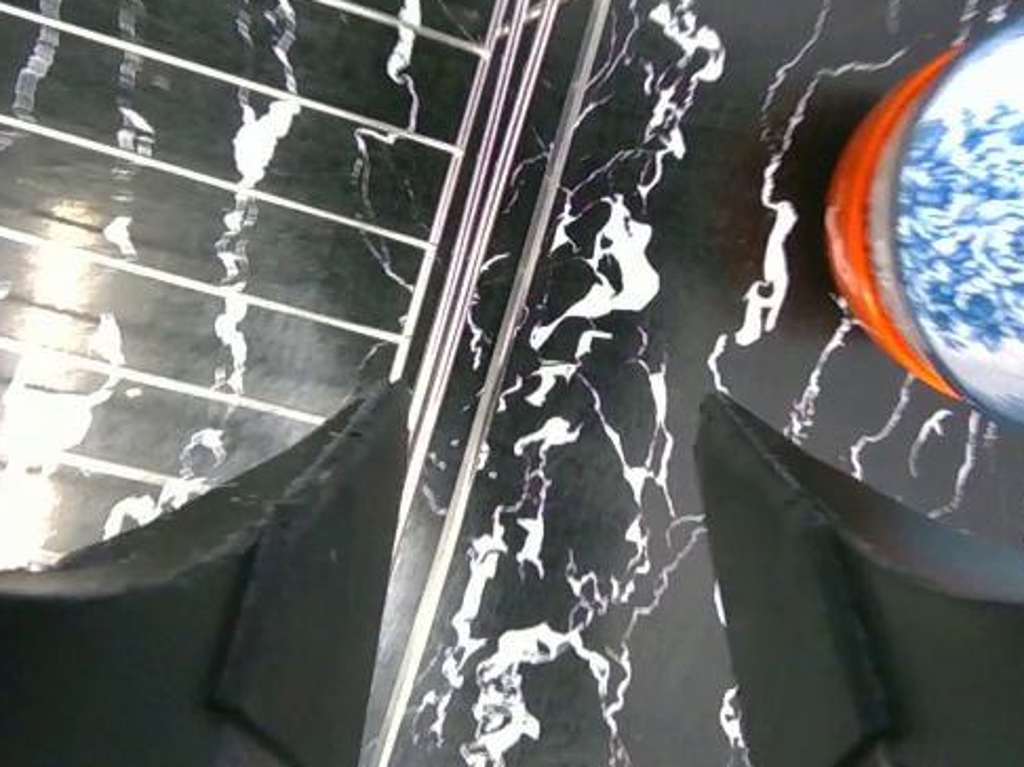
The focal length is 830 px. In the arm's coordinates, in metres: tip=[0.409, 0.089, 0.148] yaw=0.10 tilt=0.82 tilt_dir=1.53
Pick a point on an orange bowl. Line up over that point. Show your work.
Orange bowl: at (850, 188)
Going straight down, the gripper lands at: (492, 337)
Gap right in the image ≈ 0.100 m
Gap up in the image ≈ 0.047 m
Image right, in the arm's axes = (cos(yaw), sin(yaw)) = (cos(0.10), sin(0.10)) = (0.995, 0.100)
Image up, in the arm's axes = (-sin(yaw), cos(yaw)) = (-0.100, 0.995)
Move = gap right × image right + gap up × image up = 0.100 × (0.995, 0.100) + 0.047 × (-0.100, 0.995) = (0.095, 0.057) m
Goal = tip + move = (0.409, 0.089) + (0.095, 0.057) = (0.504, 0.146) m
Length of the move = √(0.095² + 0.057²) = 0.111 m
Already lined up (within 0.02 m)? 0.111 ≥ 0.02, so no
